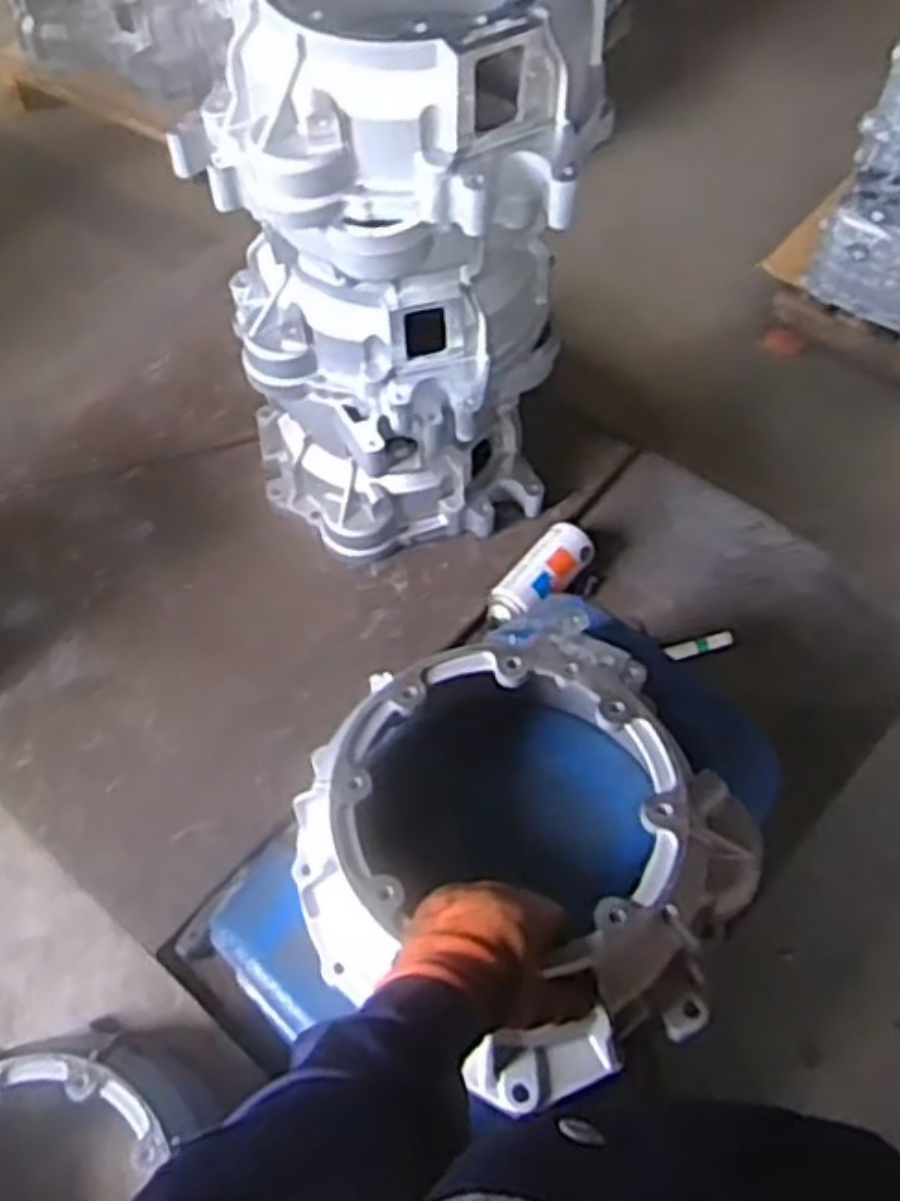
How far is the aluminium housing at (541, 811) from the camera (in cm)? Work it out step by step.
Opposite edges: (521, 621), (521, 1117)
Real size ≈ 36.6 cm
Apparent size = 1117 - 621 = 496 px
Focal length ≈ 1040 px
Depth = focal length · real size / apparent size = 1040 · 36.6 / 496 = 76.7 cm
